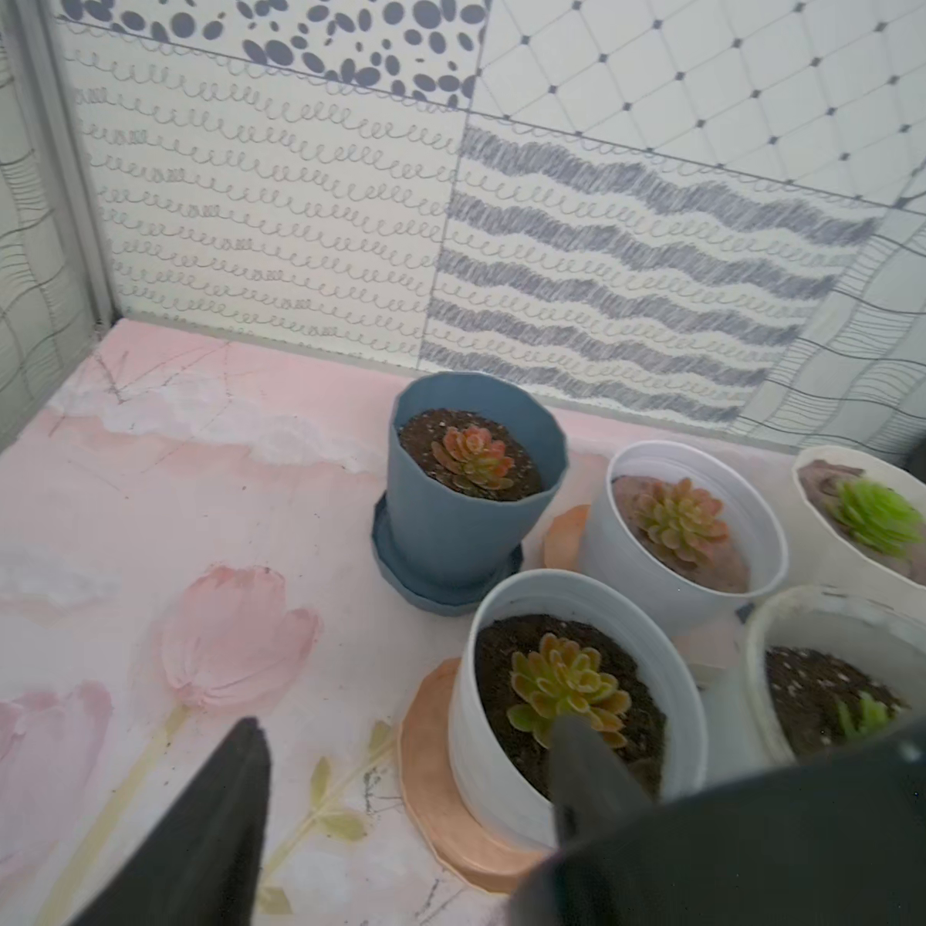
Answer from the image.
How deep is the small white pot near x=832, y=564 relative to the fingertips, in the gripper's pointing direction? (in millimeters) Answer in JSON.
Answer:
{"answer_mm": 241}
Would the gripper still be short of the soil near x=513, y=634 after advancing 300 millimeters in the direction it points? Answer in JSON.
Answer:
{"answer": false}
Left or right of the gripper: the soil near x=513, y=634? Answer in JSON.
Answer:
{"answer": "right"}
